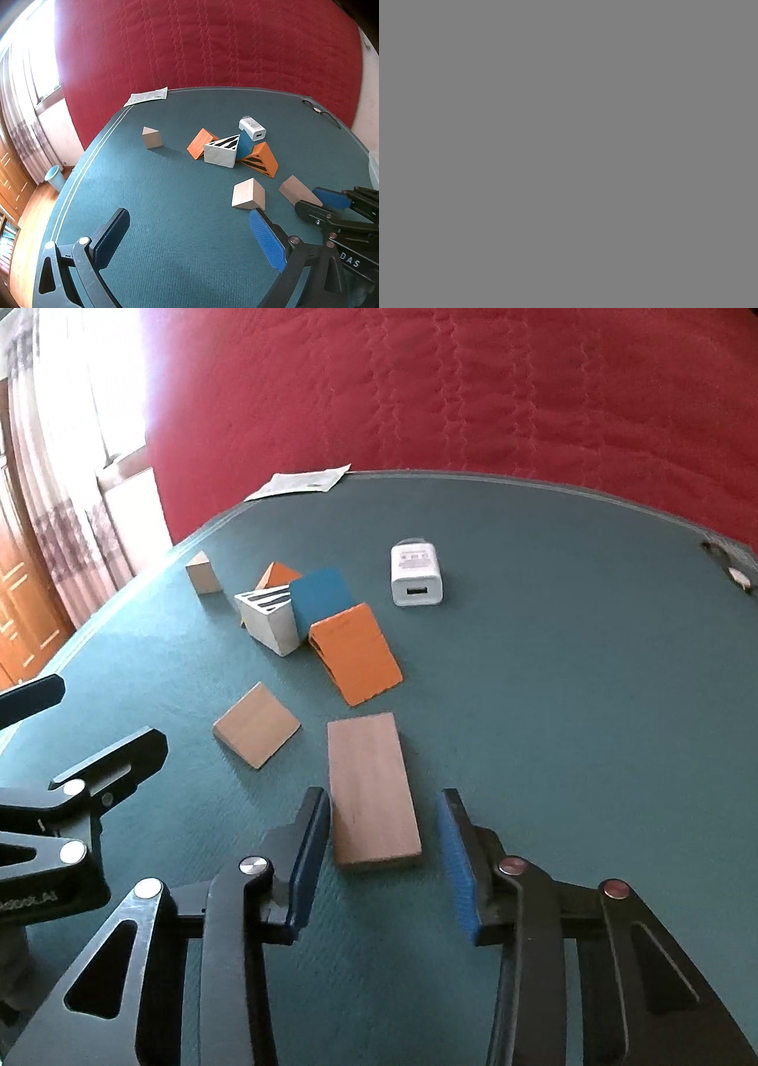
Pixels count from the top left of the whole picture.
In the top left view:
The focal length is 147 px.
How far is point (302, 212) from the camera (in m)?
0.104
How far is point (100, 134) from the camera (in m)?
0.297
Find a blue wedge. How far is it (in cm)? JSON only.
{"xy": [245, 146], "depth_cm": 16.9}
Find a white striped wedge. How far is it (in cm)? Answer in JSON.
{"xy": [221, 151], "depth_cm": 17.4}
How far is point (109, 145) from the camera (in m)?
0.257
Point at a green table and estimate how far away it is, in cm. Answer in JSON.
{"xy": [166, 213], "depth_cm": 14.5}
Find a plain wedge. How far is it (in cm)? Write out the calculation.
Position in the image: (152, 137)
Edge pixels: (149, 127), (154, 148)
Apparent span = sqrt((154 - 149)^2 + (148 - 127)^2) = 22 px
Actual span: about 3.3 cm
Depth = focal length * actual span / apparent span = 147 * 3.3 / 22 = 22.0 cm
